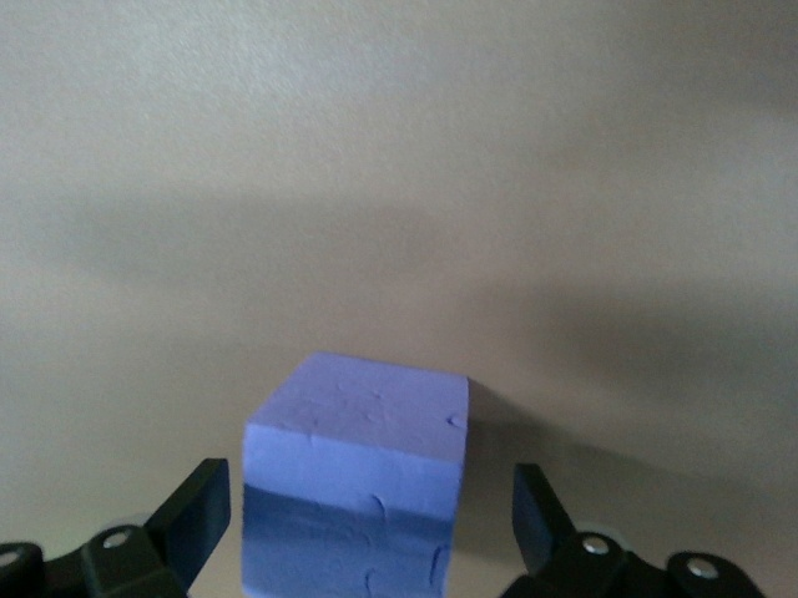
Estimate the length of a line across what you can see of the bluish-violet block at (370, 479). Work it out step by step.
True size ~ 5.8 cm
Opposite edges: (244, 471), (459, 486)
Size in the image = sqrt((459 - 244)**2 + (486 - 471)**2) = 216 px
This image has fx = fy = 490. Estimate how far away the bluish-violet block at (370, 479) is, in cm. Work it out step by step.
Distance from the camera = focal length * true size / size in the image = 490 * 5.8 / 216 = 13.2 cm
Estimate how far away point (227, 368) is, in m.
0.19
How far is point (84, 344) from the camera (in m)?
0.20
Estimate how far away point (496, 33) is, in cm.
14.7
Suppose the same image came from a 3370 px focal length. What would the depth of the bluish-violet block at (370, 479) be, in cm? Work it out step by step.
Distance from the camera = focal length * true size / size in the image = 3370 * 5.8 / 216 = 90.5 cm
